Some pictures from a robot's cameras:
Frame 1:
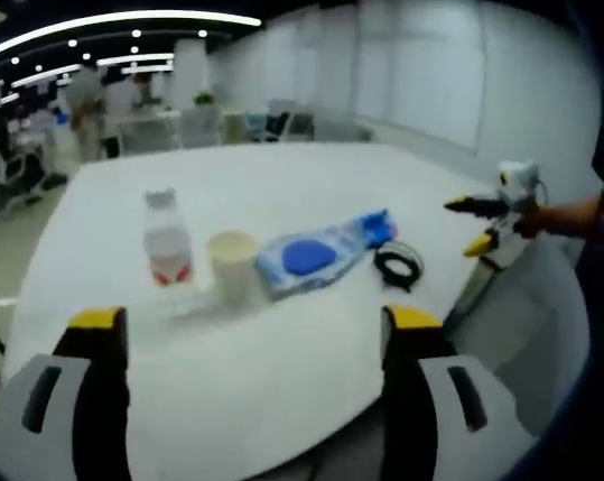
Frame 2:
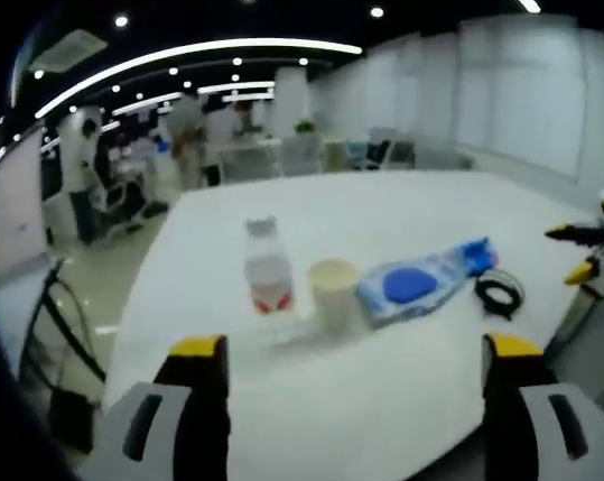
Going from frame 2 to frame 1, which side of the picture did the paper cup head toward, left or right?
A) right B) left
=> B)
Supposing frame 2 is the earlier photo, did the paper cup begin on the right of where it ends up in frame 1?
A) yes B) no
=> A)
